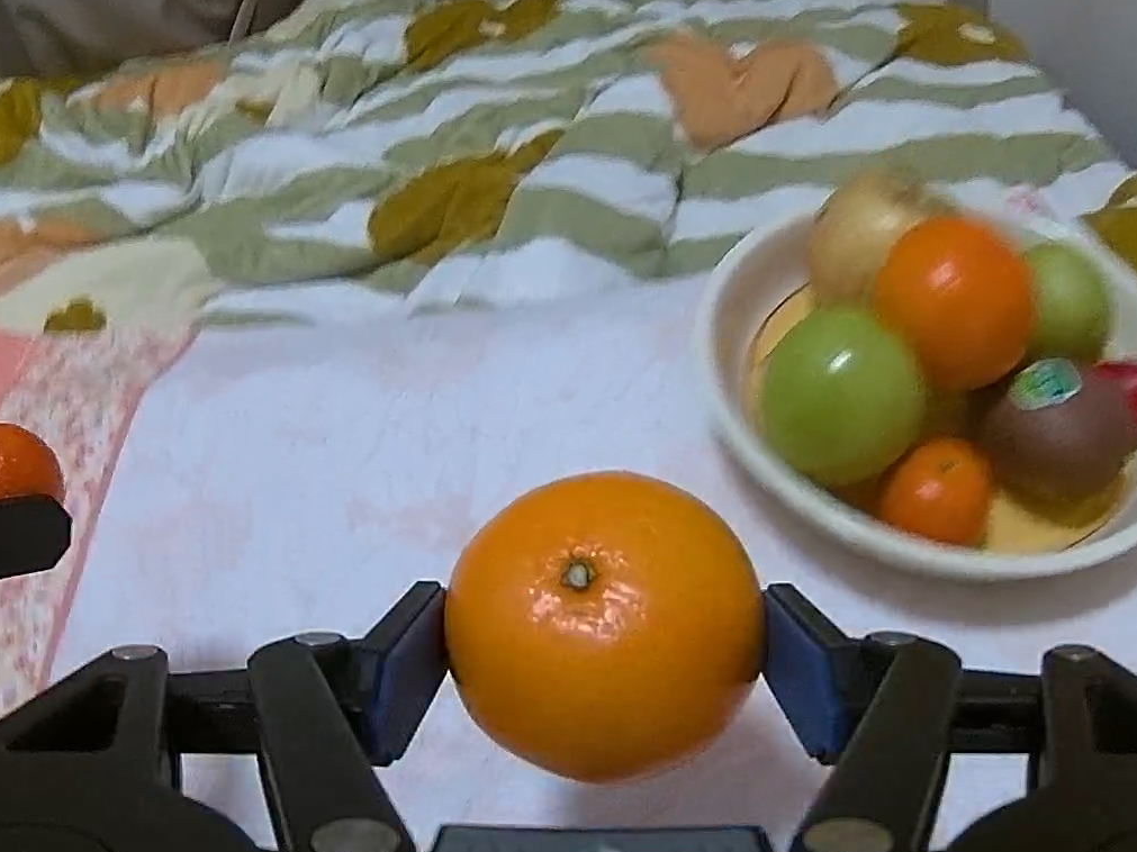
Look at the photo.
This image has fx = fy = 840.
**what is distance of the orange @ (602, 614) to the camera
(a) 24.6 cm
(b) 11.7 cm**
b

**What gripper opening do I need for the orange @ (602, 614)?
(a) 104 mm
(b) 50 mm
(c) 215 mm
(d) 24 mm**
b

